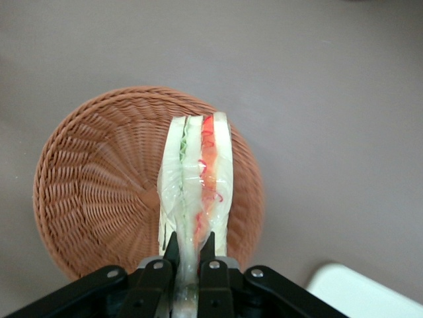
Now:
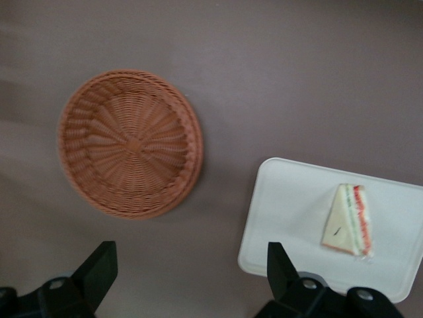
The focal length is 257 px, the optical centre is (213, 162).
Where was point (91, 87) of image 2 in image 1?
[117, 101]
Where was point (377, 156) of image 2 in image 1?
out of view
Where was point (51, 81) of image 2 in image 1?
[57, 69]
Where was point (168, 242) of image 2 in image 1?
out of view
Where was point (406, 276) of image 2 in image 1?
out of view
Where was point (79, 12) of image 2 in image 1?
out of view
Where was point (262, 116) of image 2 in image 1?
[339, 206]
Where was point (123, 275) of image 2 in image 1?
out of view
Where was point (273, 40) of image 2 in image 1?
[385, 111]
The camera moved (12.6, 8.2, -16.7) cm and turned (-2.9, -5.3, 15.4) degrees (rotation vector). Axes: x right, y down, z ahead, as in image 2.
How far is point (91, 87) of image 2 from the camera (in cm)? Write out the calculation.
Same point in image 1: (117, 101)
Lens distortion: small
Without the rotation = (117, 101) rotated by (2.9, 5.3, -15.4) degrees = (128, 114)
Disparity in x = 128 - 91 = 37 px
Pixels from centre = 128 - 213 = -85 px
Depth = (focal length * move right - pixels from centre * move ahead) / disparity = (257 * 12.6 - (-85) * (-16.7)) / 37 = (3238.2 - 1419.5) / 37 = 1818.7 / 37 = 49.2 cm
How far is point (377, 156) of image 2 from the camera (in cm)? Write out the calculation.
Same point in image 1: out of view, so can't triangulate
Estimated depth: about 51.8 cm
